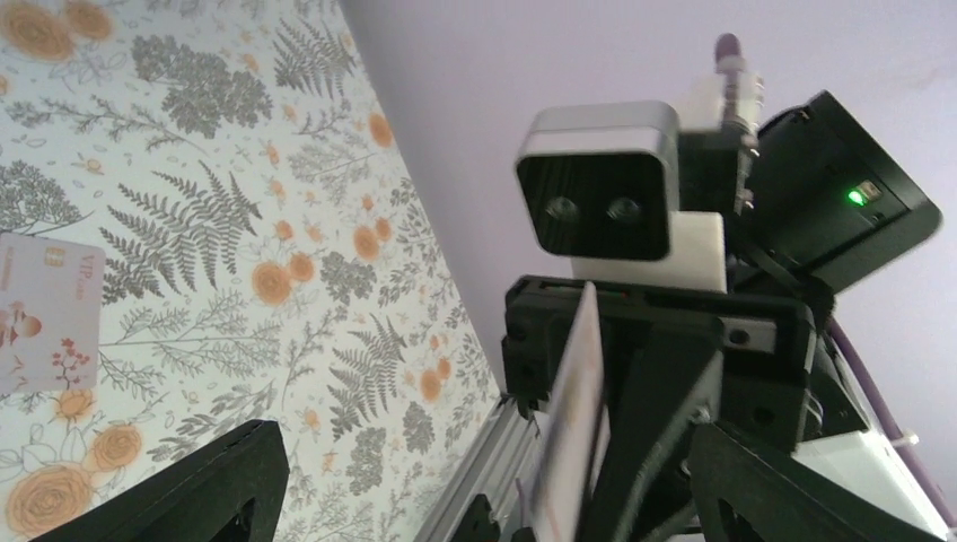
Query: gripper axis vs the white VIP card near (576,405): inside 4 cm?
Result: yes
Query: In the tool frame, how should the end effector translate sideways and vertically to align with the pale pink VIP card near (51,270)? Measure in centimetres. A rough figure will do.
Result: 28 to the left, 6 down
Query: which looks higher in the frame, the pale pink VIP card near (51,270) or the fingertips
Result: the pale pink VIP card near (51,270)
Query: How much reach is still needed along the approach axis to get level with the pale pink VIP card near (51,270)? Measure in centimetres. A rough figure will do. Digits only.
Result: 20
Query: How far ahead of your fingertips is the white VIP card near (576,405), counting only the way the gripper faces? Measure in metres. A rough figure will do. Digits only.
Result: 0.02
